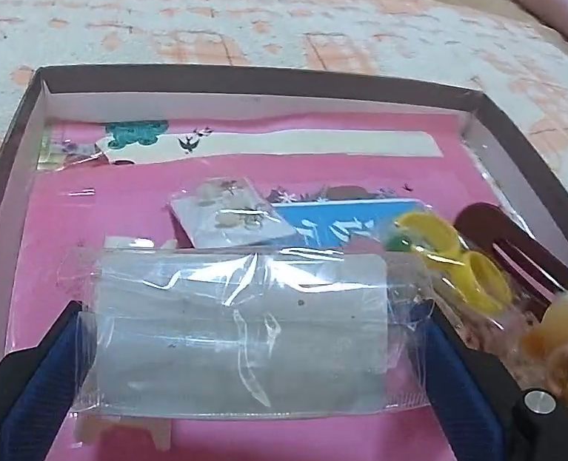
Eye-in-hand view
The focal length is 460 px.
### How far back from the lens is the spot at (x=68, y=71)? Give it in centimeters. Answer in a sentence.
From the lens, the spot at (x=68, y=71) is about 22 cm away.

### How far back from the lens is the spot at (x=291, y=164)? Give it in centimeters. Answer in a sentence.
From the lens, the spot at (x=291, y=164) is about 26 cm away.

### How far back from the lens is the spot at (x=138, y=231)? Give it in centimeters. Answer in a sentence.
From the lens, the spot at (x=138, y=231) is about 20 cm away.

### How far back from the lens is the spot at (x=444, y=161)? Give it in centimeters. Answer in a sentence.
From the lens, the spot at (x=444, y=161) is about 29 cm away.

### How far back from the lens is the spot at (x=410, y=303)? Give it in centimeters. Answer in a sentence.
From the lens, the spot at (x=410, y=303) is about 11 cm away.

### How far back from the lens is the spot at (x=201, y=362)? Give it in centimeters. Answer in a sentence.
From the lens, the spot at (x=201, y=362) is about 10 cm away.

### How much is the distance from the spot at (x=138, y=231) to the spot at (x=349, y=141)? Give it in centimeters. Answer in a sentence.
A string stretched from the spot at (x=138, y=231) to the spot at (x=349, y=141) would measure 15 cm.

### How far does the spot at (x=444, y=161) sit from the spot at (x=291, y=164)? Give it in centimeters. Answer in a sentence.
The actual distance between the spot at (x=291, y=164) and the spot at (x=444, y=161) is close to 11 cm.

